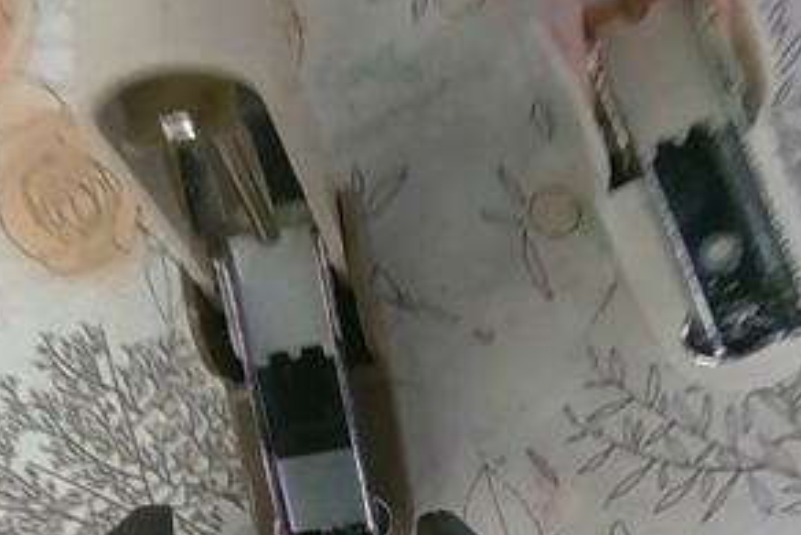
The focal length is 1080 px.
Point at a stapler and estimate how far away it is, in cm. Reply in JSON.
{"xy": [187, 86], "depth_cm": 11.2}
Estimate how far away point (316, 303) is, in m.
0.16
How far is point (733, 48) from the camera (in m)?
0.14
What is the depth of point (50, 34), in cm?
17.8
